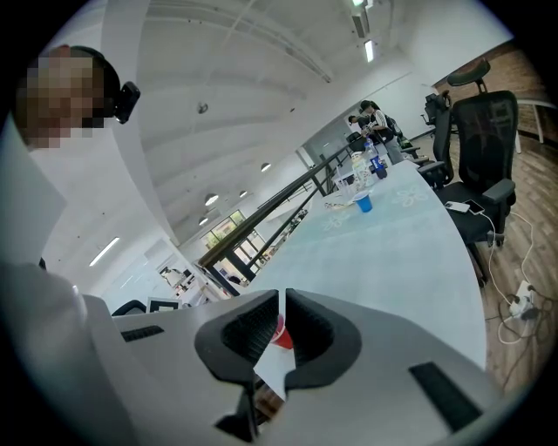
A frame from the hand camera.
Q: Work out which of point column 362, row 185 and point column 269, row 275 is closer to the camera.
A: Point column 269, row 275
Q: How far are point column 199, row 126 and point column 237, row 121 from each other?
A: About 132 centimeters
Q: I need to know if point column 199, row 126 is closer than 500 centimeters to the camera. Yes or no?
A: Yes
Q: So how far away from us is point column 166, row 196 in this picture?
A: About 366 centimeters
